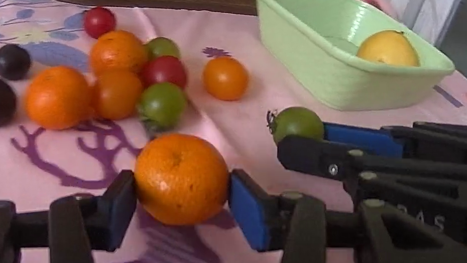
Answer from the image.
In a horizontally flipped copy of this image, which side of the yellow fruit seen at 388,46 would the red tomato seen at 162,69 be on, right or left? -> right
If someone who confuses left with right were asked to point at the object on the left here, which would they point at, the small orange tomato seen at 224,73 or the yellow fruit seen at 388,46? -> the yellow fruit
